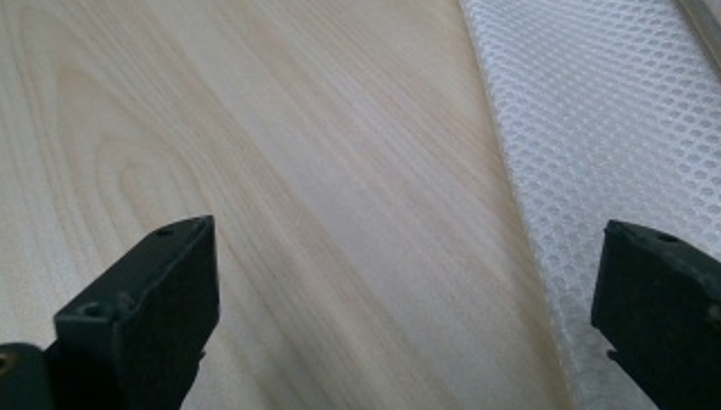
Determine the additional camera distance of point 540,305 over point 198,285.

Point 540,305 is farther by 3.6 cm.

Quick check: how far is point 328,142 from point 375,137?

The distance is about 1.4 cm.

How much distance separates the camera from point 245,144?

I'd say 14.6 cm.

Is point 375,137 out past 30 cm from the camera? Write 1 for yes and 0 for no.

0

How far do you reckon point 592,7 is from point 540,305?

Somewhere around 10.3 cm.

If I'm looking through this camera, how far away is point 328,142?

Around 14.6 cm.

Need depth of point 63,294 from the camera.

About 12.4 cm from the camera.

